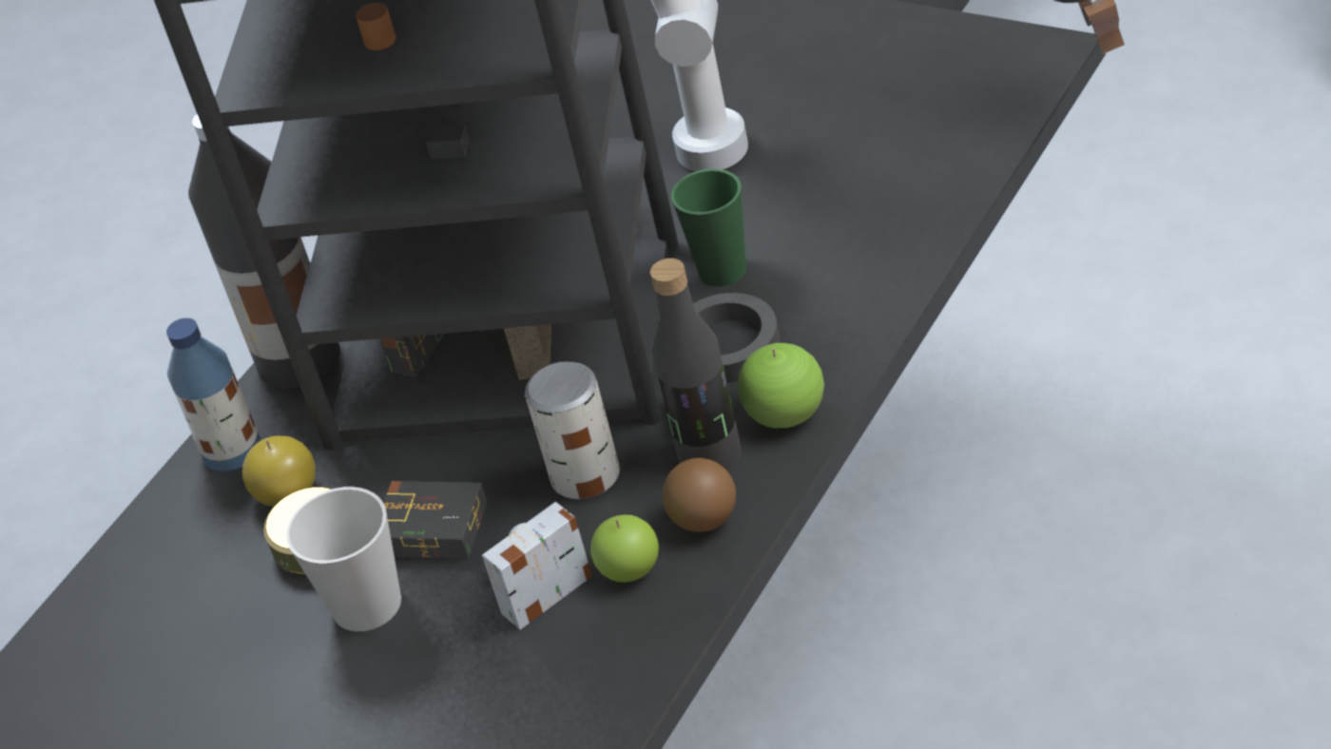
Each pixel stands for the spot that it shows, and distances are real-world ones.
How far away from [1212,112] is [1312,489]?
78.0cm

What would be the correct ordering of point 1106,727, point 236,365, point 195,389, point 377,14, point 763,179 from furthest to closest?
point 236,365
point 1106,727
point 763,179
point 195,389
point 377,14

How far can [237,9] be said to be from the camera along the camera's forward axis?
4.33m

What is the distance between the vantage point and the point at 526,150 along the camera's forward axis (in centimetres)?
224.7

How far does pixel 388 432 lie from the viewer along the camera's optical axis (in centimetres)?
240.6

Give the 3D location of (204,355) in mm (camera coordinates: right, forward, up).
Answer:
(-437, 2340, 18)

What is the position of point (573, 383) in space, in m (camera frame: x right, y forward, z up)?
(-0.083, 2.239, -0.008)

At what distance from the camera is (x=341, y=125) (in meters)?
2.33

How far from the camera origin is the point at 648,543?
7.181 ft

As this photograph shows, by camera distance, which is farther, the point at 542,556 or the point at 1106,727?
the point at 1106,727

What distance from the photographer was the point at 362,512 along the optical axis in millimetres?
2223

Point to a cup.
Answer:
[347, 555]

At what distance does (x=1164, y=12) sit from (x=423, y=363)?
1.82 metres

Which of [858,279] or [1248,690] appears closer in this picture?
[858,279]

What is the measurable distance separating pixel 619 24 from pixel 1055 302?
4.047 feet

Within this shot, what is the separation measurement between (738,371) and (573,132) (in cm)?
35.9

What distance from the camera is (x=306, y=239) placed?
3.81 m

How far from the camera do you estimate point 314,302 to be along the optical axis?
2350 millimetres
